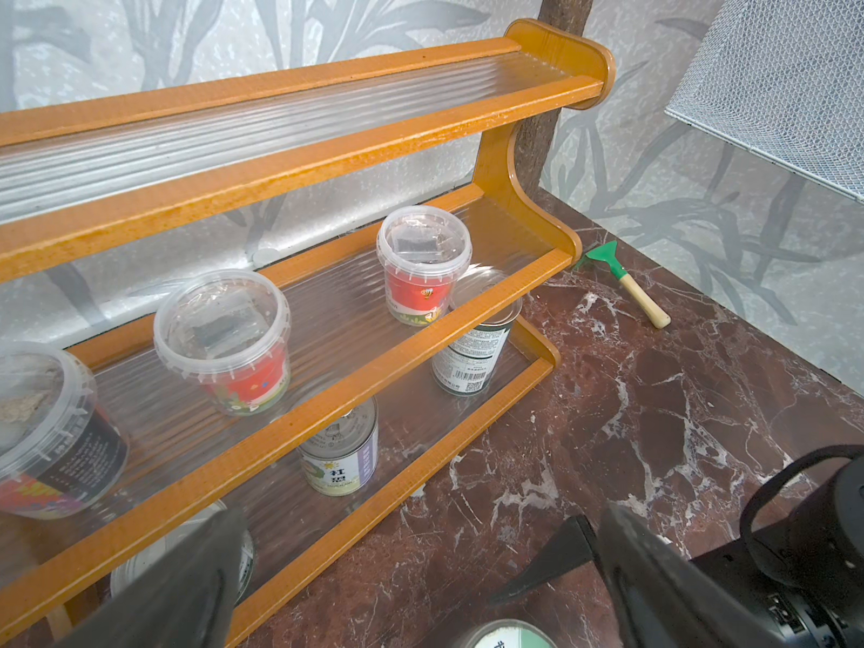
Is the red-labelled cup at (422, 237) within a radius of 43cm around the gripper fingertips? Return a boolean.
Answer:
True
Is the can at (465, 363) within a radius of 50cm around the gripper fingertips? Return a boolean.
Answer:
True
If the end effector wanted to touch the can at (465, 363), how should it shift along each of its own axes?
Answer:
4.8cm right, then 11.5cm down, then 25.2cm forward
